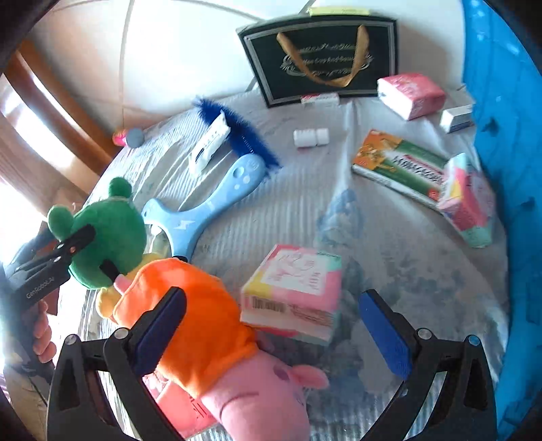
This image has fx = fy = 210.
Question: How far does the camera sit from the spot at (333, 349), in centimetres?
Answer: 17.2

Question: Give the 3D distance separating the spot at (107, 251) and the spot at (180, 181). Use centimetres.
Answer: 22.1

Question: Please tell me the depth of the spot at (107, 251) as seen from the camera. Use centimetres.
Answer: 17.7

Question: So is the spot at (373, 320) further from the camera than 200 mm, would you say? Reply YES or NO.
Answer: NO

